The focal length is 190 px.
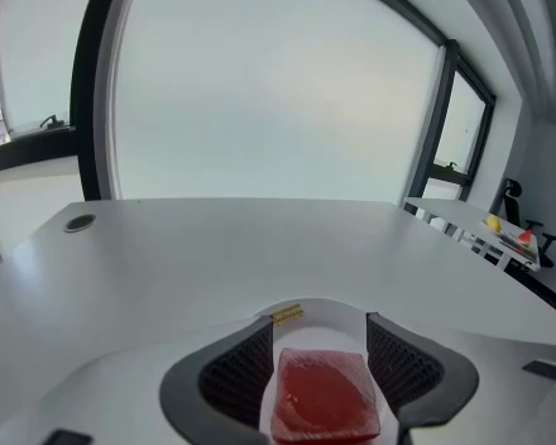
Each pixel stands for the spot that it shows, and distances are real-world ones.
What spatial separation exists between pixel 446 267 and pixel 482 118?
1.885 m

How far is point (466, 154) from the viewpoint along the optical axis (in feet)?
3.537

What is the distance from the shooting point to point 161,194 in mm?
739

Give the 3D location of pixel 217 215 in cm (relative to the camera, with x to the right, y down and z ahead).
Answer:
(-11.5, -1.3, 36.9)

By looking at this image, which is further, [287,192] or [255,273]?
[287,192]

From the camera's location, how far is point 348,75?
68.7 cm

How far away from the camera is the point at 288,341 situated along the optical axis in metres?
0.155

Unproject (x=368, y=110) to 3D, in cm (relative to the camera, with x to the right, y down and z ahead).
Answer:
(42.1, -56.2, 78.7)

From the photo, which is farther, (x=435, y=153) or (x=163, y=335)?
(x=435, y=153)

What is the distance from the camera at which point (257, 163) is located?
790 mm

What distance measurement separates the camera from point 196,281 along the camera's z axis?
0.219 m

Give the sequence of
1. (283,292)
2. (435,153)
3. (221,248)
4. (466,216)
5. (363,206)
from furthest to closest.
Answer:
(435,153) > (466,216) > (363,206) > (221,248) > (283,292)

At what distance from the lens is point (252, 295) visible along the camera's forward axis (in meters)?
0.207

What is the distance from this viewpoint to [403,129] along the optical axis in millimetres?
879

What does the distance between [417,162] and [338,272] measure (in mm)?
1219

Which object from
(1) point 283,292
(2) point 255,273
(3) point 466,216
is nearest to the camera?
(1) point 283,292

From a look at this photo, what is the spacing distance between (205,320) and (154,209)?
0.289m

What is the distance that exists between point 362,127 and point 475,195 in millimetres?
1436

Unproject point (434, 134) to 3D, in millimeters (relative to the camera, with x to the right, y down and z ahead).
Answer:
(927, -559, 855)

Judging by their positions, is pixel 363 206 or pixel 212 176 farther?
pixel 212 176

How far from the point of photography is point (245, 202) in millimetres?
435

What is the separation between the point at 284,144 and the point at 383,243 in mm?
618

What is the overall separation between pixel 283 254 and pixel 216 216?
16.1cm
